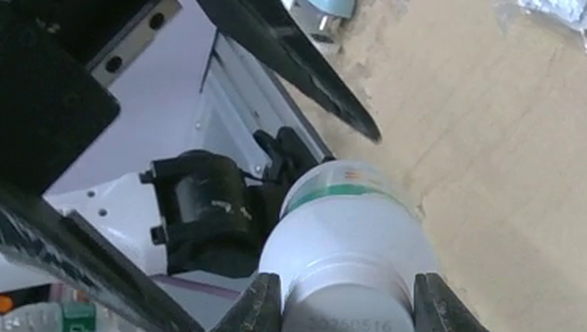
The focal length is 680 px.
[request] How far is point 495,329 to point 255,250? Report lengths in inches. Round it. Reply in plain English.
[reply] That's roughly 7 in.
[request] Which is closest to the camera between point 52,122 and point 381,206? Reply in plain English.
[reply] Point 381,206 is in front.
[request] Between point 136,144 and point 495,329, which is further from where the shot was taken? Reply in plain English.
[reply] Point 136,144 is farther.
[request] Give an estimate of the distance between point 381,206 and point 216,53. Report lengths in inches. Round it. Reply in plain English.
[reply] I'd say 25 in.
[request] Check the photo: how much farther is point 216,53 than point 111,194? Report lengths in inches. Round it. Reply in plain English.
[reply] Around 12 in, I think.
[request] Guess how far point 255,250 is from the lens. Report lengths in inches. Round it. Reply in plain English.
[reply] 20 in.
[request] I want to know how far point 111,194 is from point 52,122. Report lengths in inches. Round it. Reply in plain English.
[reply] Roughly 11 in in a straight line.
